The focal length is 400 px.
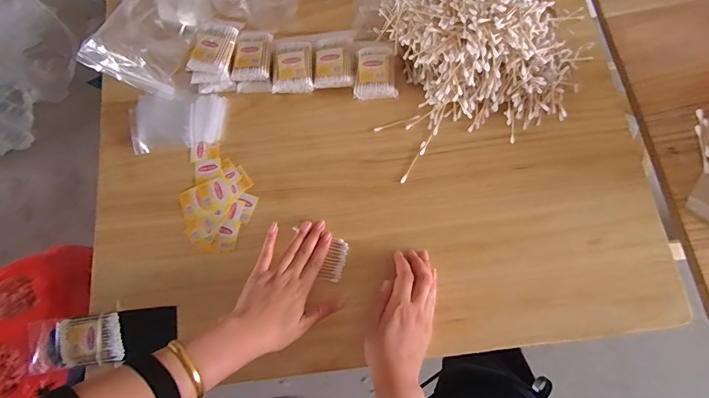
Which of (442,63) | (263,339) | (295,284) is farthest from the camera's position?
(442,63)

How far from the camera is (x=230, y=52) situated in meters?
0.595

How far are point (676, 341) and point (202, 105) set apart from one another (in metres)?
1.216

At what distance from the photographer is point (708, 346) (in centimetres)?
101.9

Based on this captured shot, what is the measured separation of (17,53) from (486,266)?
1441 mm

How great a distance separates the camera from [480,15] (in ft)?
1.618

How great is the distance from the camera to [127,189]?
23.29 inches

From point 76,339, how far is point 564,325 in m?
0.623

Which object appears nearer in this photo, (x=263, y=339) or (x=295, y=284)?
(x=263, y=339)

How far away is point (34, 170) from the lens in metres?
1.192

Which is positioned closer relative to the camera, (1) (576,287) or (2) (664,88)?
(1) (576,287)

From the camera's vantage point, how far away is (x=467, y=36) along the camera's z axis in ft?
1.660

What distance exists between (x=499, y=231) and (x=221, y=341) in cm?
36.7

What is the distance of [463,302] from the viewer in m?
0.520

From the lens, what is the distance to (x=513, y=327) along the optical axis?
0.504 meters

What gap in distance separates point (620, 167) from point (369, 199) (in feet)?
1.133

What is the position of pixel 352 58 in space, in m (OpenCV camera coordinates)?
(-0.002, -0.205, 0.590)

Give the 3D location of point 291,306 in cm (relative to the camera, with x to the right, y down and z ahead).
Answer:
(-7.6, 13.1, 48.9)

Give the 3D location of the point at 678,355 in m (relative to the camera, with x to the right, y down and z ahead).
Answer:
(0.793, 0.384, 0.987)

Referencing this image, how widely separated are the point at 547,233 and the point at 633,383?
0.725m

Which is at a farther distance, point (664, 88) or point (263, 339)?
point (664, 88)

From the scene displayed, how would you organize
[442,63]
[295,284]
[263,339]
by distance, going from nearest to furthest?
[263,339], [295,284], [442,63]

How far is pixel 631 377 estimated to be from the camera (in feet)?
3.194
